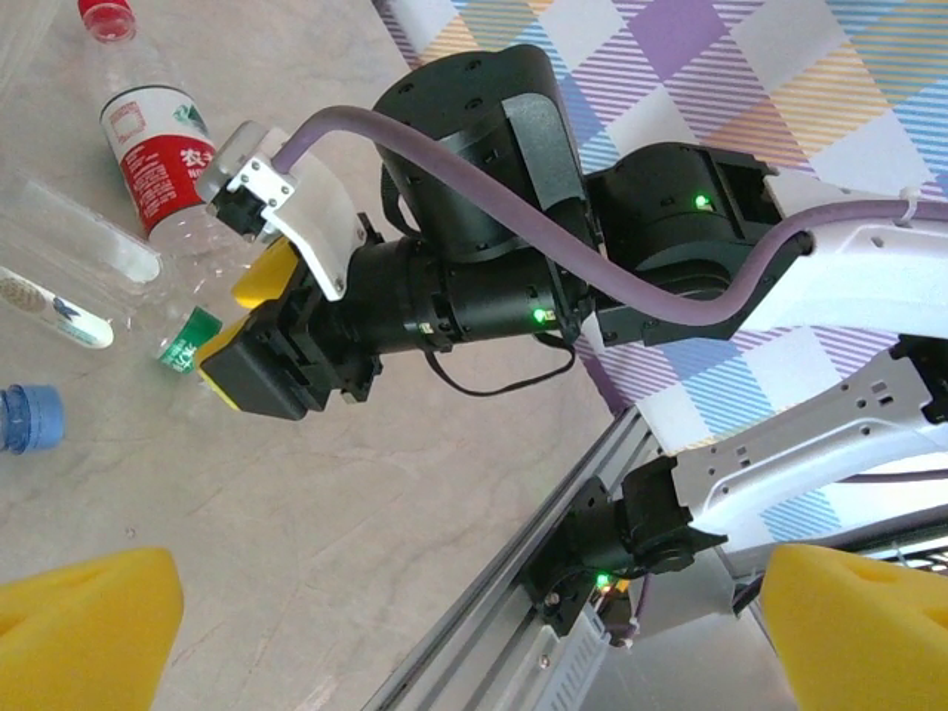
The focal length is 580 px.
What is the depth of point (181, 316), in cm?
34.9
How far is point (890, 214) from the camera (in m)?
0.245
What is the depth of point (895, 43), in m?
0.604
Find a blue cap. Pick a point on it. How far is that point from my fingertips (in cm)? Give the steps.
Where the fingertips would meet: pixel (470, 577), depth ≈ 9.3 cm
Blue cap: pixel (34, 406), depth ≈ 26.2 cm
Ahead = object depth - fingertip depth = 26.2 - 9.3 = 16.9 cm
Right of the fingertips ≈ -19.7 cm
Down from the fingertips ≈ -1.3 cm
Straight-line distance = √(ahead² + right² + down²) = √(16.9² + (-19.7)² + (-1.3)²) = 26.0 cm
